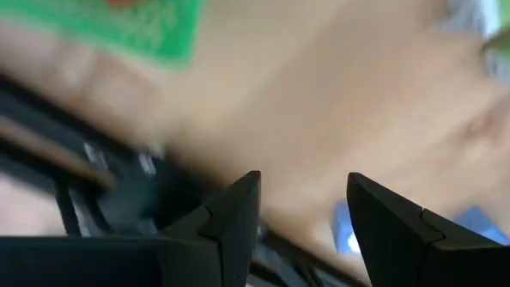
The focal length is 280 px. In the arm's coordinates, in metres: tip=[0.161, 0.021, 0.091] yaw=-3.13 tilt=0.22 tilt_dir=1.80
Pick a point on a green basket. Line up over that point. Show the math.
Green basket: at (148, 28)
Going straight down, the gripper lands at: (284, 82)
Gap right in the image ≈ -0.068 m
Gap up in the image ≈ 0.048 m
Image right, in the arm's axes = (cos(yaw), sin(yaw)) = (cos(-3.13), sin(-3.13)) = (-1.000, -0.012)
Image up, in the arm's axes = (-sin(yaw), cos(yaw)) = (0.012, -1.000)
Move = gap right × image right + gap up × image up = -0.068 × (-1.000, -0.012) + 0.048 × (0.012, -1.000) = (0.069, -0.047) m
Goal = tip + move = (0.161, 0.021) + (0.069, -0.047) = (0.230, -0.026) m
Length of the move = √(0.069² + (-0.047)²) = 0.083 m
Lined up before the move (within 0.02 m)? 0.083 ≥ 0.02, so no
